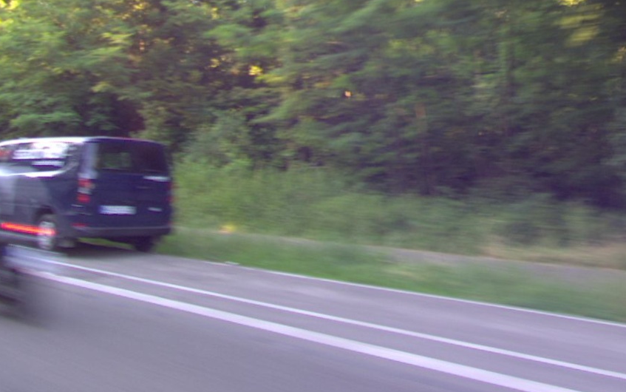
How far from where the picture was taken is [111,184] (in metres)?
12.3

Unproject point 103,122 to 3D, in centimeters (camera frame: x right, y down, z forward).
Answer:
(-796, -277, 2899)

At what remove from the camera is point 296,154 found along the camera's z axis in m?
23.4

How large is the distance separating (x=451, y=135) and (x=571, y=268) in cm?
957

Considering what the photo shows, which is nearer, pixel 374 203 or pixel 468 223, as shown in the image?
pixel 468 223

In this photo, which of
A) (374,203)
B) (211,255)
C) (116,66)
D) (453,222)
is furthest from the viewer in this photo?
(116,66)

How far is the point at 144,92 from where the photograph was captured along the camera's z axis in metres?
28.4

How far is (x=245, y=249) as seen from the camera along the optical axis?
13170 mm

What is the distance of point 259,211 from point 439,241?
18.8 ft

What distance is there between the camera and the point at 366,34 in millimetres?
14563

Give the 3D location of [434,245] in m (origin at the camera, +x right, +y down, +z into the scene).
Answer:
(2.29, 0.90, 13.76)

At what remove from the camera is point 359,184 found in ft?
60.1

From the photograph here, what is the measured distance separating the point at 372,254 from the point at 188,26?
20114 millimetres

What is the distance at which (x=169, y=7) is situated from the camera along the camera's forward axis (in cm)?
2617

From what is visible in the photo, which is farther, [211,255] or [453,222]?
[453,222]

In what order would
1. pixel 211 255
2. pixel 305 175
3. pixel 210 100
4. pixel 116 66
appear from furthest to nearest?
1. pixel 210 100
2. pixel 116 66
3. pixel 305 175
4. pixel 211 255

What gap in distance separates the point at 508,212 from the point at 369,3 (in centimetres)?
602

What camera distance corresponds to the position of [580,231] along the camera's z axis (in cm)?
1325

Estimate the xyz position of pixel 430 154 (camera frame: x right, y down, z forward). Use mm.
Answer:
(3975, -1337, 24509)

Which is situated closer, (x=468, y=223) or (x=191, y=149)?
(x=468, y=223)

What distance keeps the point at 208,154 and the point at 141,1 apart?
43.9ft

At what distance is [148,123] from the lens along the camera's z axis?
3088cm

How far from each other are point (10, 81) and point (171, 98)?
267 inches
